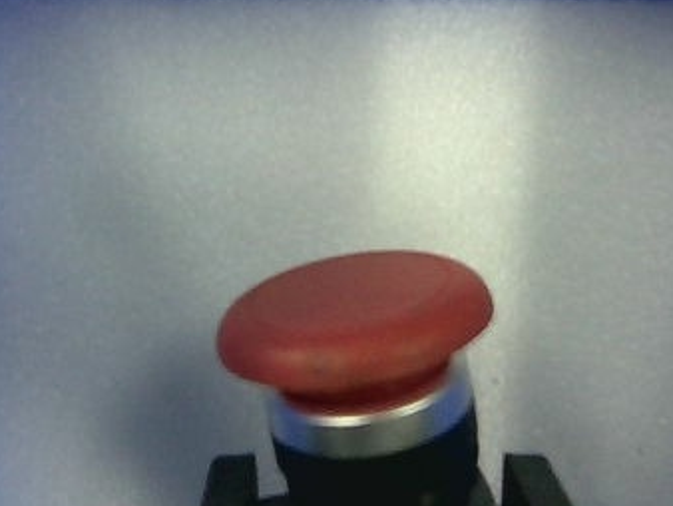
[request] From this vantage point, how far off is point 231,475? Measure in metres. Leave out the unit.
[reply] 0.148
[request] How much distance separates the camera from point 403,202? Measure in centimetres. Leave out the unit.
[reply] 16.2
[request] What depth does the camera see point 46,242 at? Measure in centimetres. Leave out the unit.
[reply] 16.2
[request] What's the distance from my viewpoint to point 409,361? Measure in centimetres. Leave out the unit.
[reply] 13.2
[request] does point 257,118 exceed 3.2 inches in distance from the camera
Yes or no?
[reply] yes
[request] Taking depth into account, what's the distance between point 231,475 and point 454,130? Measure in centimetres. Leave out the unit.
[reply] 6.8
